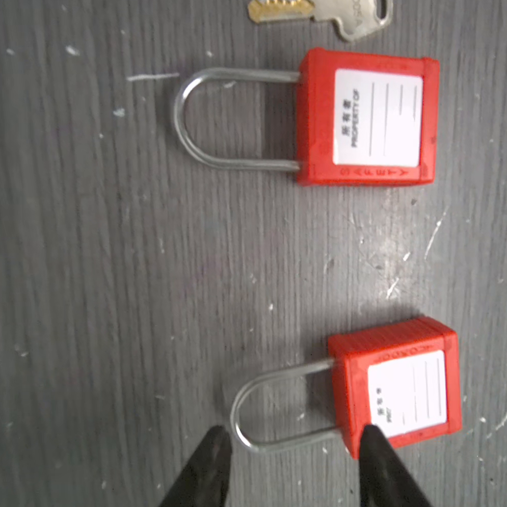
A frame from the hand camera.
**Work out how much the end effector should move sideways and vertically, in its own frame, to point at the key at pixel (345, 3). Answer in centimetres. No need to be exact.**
Right by 2cm and up by 11cm

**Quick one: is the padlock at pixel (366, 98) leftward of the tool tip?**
No

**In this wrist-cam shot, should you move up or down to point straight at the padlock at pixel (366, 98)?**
Up

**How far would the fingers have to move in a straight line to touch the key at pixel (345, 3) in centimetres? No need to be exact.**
14cm

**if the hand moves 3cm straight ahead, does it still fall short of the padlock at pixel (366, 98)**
Yes

